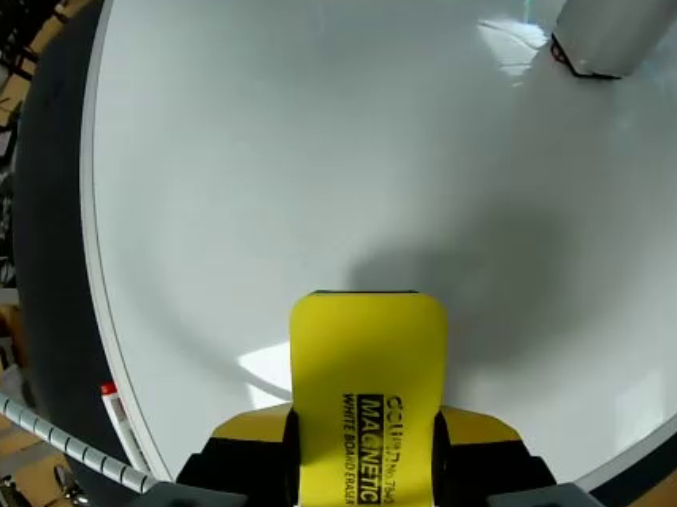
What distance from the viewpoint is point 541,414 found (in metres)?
0.139

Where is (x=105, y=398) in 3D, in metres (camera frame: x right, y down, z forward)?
(-0.169, 0.100, 0.179)

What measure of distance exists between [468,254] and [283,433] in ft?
0.386

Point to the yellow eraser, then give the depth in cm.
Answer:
(370,387), 9.0 cm

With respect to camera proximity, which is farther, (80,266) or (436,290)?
(80,266)

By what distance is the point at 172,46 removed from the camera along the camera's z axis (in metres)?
0.197

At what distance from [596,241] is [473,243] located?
7.4 cm

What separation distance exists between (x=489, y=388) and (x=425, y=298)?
91mm

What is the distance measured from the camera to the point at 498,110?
0.510 feet

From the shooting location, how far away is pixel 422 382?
0.292 feet

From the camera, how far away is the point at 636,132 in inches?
5.45

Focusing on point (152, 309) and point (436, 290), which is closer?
point (436, 290)

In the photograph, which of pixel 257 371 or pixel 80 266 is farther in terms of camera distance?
pixel 80 266

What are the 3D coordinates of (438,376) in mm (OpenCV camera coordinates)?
(29, 36, 89)

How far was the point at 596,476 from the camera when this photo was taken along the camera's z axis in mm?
127

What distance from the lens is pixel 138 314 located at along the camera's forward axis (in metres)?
0.180

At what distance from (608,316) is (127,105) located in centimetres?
34.6

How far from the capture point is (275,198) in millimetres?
171
